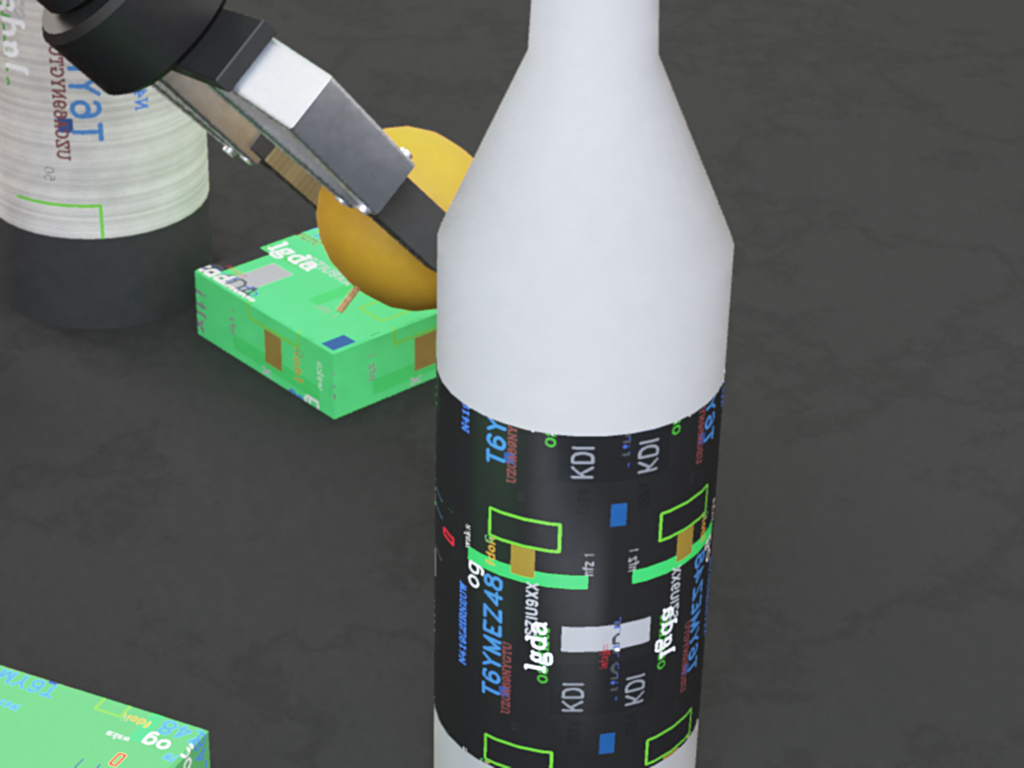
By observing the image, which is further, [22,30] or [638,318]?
[22,30]

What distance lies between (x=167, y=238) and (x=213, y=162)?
15.2cm

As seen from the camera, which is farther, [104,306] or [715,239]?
[104,306]

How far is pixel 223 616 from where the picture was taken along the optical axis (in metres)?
0.789

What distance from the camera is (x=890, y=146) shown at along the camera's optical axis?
1130 mm

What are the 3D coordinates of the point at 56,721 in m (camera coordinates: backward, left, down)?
(-0.608, 0.115, 0.085)

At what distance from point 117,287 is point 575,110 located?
0.410 m

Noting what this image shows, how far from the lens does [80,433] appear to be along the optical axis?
34.95 inches

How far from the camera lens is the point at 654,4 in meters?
0.578

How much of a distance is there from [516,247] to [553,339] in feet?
0.080

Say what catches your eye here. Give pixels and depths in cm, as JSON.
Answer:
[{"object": "box", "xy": [306, 331], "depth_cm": 89.9}]

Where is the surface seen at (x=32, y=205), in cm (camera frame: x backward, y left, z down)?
(-93.5, 18.6, -6.9)

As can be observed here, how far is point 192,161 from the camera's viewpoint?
37.44 inches

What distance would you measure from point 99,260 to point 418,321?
0.133 metres

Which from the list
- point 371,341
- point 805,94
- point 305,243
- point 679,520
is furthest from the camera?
point 805,94

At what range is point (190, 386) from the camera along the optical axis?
36.21 inches

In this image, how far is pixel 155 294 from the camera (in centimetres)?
95.9

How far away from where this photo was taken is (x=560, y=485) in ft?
1.998
